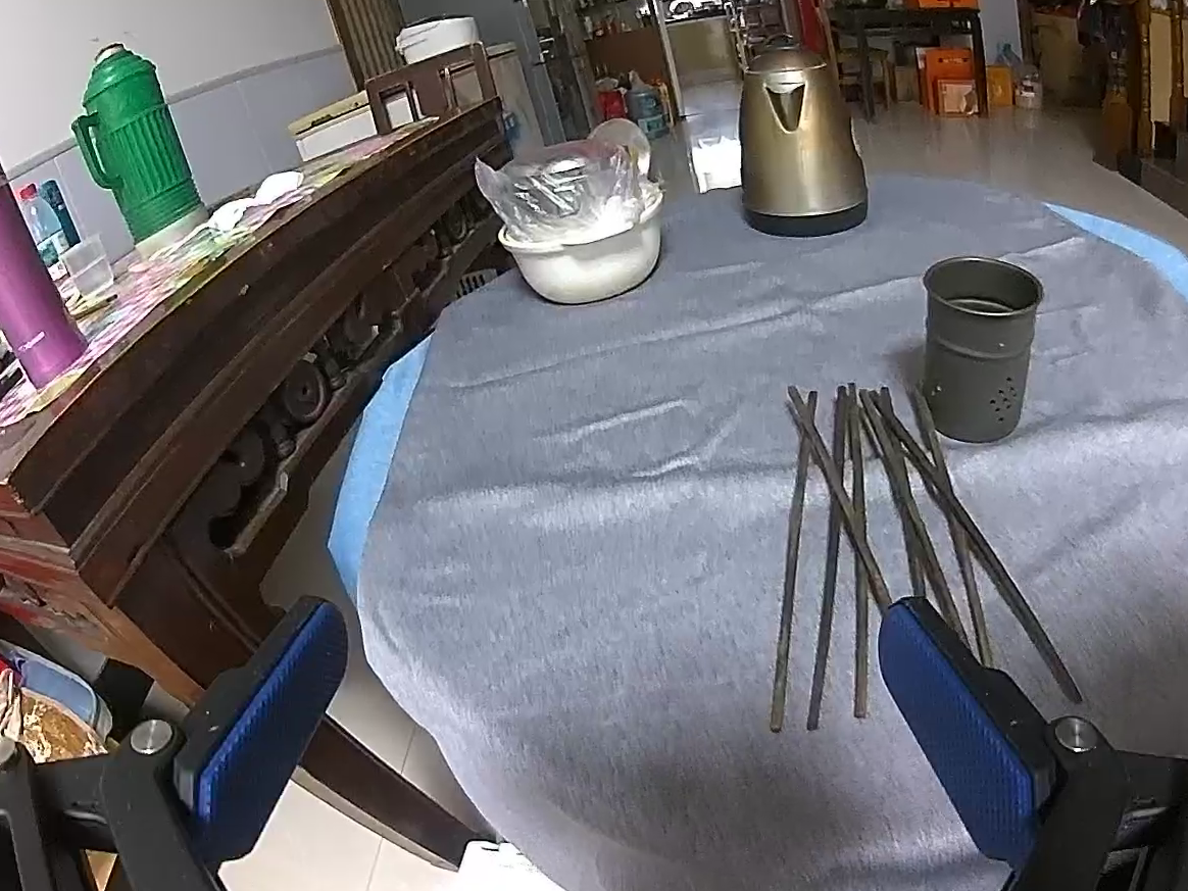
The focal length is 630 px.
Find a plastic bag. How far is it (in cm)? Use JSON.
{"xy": [573, 193], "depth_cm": 58.3}
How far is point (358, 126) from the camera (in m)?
1.623
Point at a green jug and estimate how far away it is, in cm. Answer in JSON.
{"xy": [131, 147], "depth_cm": 62.1}
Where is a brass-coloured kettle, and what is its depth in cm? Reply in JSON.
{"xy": [800, 161], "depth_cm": 63.2}
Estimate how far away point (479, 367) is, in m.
0.595
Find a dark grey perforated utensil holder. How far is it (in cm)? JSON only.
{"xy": [981, 332], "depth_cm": 32.0}
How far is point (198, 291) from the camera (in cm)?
39.4
